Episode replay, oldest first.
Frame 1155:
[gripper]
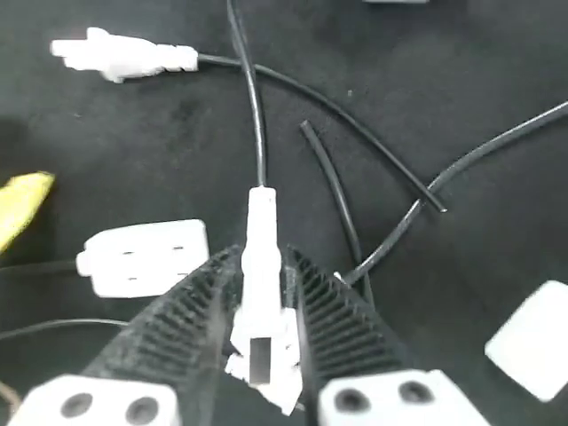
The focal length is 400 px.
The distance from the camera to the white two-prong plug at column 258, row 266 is 128 mm.
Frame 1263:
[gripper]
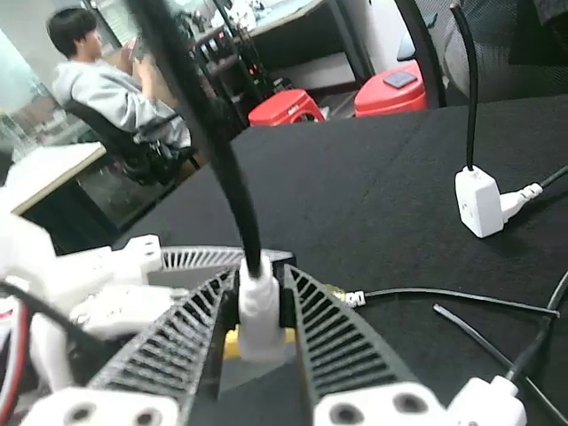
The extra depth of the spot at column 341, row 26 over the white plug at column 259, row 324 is 1885 mm.
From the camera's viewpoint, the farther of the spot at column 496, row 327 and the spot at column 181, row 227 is the spot at column 181, row 227.
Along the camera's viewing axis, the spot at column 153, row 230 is 591 mm out.
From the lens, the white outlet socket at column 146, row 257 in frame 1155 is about 180 mm away.
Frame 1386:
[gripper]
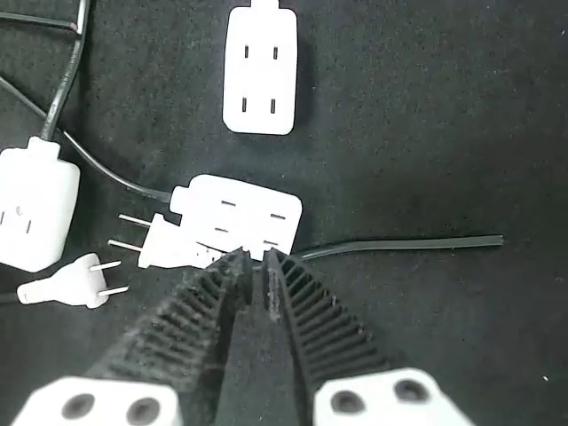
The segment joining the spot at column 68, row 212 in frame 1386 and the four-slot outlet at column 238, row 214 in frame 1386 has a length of 77 mm.
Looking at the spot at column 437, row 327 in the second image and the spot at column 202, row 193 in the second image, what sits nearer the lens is the spot at column 437, row 327 in the second image.
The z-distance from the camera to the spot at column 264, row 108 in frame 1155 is 177 mm.
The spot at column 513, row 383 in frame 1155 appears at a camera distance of 200 mm.
